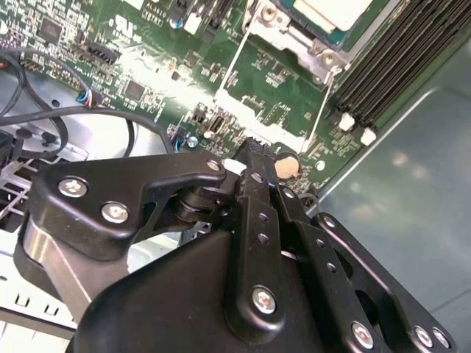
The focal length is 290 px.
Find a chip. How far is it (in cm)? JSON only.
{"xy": [49, 31], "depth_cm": 17.7}
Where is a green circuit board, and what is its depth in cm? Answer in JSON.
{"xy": [167, 71], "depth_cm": 19.1}
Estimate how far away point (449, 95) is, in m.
0.18
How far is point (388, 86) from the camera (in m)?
0.19
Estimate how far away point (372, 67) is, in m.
0.19
